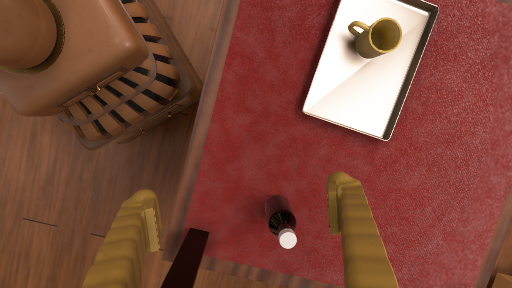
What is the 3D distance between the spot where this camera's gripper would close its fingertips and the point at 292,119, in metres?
0.430

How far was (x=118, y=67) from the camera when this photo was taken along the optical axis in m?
0.701

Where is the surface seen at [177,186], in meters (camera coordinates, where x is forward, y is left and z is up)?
(1.410, 0.421, -0.228)

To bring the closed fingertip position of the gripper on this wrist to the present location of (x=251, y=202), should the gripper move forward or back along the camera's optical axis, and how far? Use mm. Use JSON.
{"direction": "forward", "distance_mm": 423}

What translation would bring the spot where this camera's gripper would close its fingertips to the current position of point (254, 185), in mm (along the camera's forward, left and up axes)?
(418, -7, -51)

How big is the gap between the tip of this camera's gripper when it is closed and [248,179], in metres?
0.418

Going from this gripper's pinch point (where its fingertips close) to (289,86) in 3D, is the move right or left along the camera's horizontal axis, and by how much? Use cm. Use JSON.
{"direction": "right", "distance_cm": 9.0}

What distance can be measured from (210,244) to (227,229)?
0.189 ft

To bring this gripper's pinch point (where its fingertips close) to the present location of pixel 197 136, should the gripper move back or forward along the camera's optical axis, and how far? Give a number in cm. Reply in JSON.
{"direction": "forward", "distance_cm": 40.0}

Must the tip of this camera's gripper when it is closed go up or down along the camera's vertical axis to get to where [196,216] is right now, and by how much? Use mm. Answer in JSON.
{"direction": "down", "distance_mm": 128}

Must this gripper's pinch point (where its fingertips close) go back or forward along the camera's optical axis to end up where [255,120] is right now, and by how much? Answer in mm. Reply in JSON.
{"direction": "forward", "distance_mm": 401}

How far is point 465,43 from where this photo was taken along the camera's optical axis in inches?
24.67

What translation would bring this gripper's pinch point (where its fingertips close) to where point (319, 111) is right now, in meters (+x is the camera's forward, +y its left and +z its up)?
(0.401, -0.162, 0.128)

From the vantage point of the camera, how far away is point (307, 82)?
623 mm

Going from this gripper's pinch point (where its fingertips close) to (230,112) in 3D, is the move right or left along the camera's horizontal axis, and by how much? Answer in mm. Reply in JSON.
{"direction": "left", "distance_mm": 50}

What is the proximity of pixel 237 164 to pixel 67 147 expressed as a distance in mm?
1184

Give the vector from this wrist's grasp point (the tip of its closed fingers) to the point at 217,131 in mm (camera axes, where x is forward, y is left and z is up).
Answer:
(400, 82, 81)

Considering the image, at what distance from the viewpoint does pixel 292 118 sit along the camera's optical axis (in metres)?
0.631

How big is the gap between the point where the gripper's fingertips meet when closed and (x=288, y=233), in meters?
0.279

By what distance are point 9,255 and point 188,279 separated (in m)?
1.585
